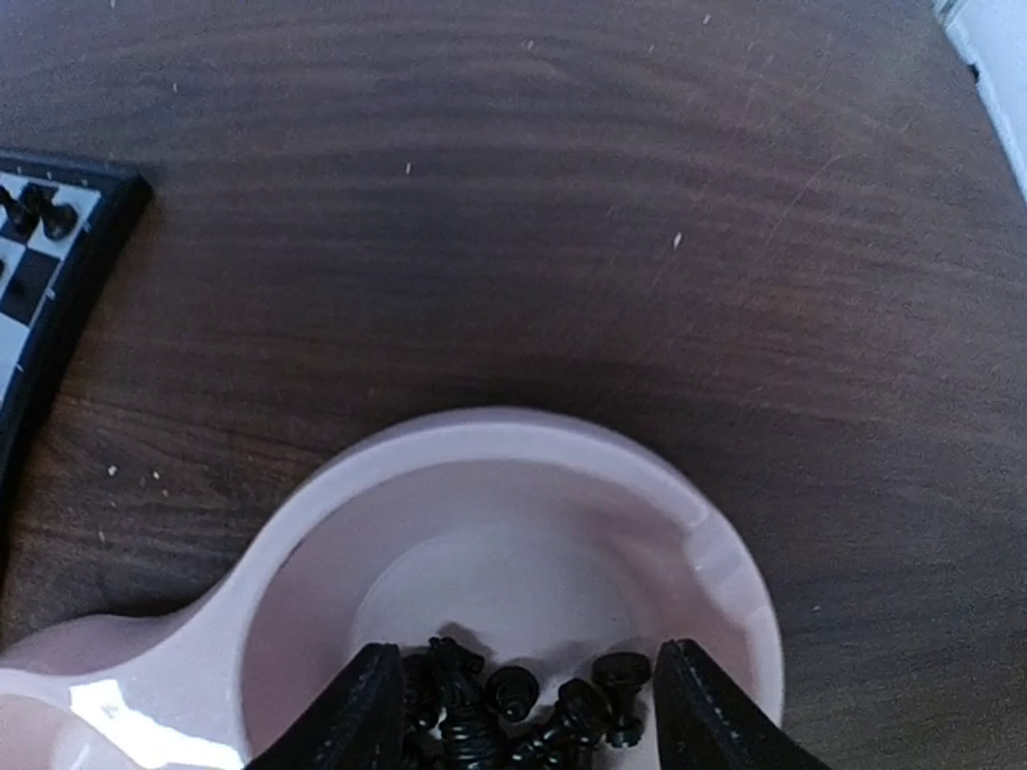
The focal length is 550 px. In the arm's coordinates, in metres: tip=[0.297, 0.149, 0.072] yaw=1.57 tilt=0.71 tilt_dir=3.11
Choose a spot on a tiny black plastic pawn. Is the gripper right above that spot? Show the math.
Tiny black plastic pawn: pixel (511, 688)
Where the gripper would land: (524, 626)
Error right in the picture ~ -0.004 m
Error up in the picture ~ -0.019 m
Picture right, in the arm's axes = (cos(yaw), sin(yaw)) = (cos(1.57), sin(1.57)) = (0.001, 1.000)
Picture up, in the arm's axes = (-sin(yaw), cos(yaw)) = (-1.000, 0.001)
Move = error right * picture right + error up * picture up = -0.004 * (0.001, 1.000) + (-0.019) * (-1.000, 0.001) = (0.019, -0.004) m
New position = tip + move = (0.297, 0.149) + (0.019, -0.004) = (0.316, 0.145) m
Distance to move = sqrt(0.019**2 + (-0.004)**2) = 0.019 m
Lined up (within 0.02 m)? 0.019 < 0.02, so yes
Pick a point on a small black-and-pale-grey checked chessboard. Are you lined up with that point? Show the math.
Small black-and-pale-grey checked chessboard: pixel (52, 279)
Where the gripper would land: (524, 626)
Error right in the picture ~ -0.191 m
Error up in the picture ~ 0.115 m
Picture right, in the arm's axes = (cos(yaw), sin(yaw)) = (cos(1.57), sin(1.57)) = (0.001, 1.000)
Picture up, in the arm's axes = (-sin(yaw), cos(yaw)) = (-1.000, 0.001)
Move = error right * picture right + error up * picture up = -0.191 * (0.001, 1.000) + 0.115 * (-1.000, 0.001) = (-0.115, -0.191) m
New position = tip + move = (0.297, 0.149) + (-0.115, -0.191) = (0.182, -0.042) m
Distance to move = sqrt((-0.115)**2 + (-0.191)**2) = 0.223 m
Lined up (within 0.02 m)? 0.223 >= 0.02, so no
